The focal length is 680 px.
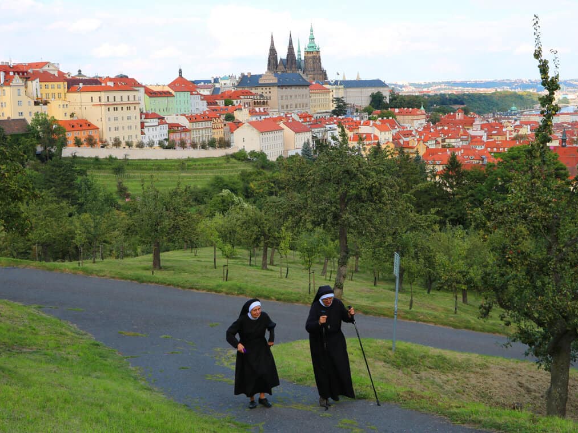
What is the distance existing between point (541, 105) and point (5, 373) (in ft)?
37.0

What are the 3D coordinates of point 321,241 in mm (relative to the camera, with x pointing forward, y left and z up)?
(32244, -1550, -1159)

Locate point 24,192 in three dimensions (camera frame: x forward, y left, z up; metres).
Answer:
(12.34, 4.76, 0.43)

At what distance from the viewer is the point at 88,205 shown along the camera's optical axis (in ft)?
189

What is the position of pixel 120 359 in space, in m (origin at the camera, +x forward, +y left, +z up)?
(14.39, 3.54, -3.01)

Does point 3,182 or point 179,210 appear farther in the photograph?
point 179,210

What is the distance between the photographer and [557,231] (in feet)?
43.1

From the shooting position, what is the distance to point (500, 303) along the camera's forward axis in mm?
13529

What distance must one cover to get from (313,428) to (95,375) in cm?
493

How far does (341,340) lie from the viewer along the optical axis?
10606 millimetres

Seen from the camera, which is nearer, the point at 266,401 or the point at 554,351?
the point at 266,401

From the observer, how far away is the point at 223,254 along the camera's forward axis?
34670mm

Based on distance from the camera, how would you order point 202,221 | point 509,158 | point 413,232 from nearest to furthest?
point 413,232, point 202,221, point 509,158

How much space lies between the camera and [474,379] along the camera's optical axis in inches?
605

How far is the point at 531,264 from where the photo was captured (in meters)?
12.9

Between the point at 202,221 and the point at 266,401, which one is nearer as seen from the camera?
the point at 266,401

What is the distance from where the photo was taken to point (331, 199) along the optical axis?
21.5 m

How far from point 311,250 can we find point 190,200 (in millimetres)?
6637

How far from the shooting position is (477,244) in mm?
35022

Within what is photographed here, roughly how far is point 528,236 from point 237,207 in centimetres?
2810

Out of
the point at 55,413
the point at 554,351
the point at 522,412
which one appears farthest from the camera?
the point at 554,351

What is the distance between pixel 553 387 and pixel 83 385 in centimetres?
881

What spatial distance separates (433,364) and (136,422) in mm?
8460
